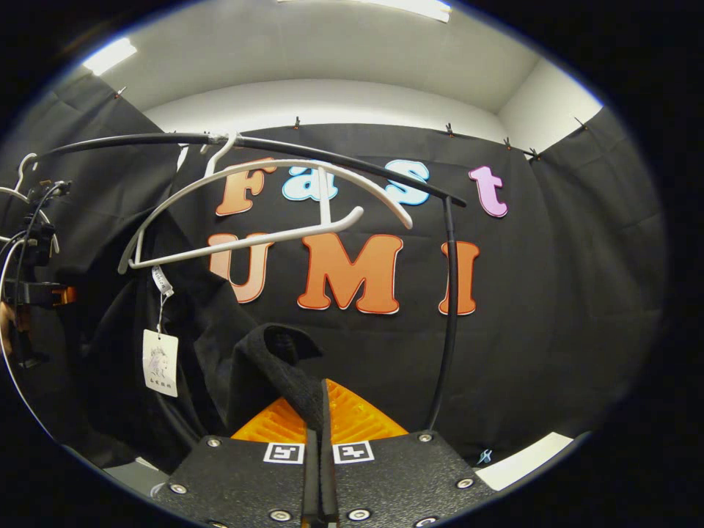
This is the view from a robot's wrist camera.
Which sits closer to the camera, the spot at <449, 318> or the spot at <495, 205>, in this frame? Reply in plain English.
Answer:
The spot at <449, 318>, by the look of it.
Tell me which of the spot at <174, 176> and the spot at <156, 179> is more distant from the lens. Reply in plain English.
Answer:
The farther one is the spot at <174, 176>.
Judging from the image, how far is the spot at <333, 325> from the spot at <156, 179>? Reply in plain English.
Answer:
It comes to 1.173 metres.
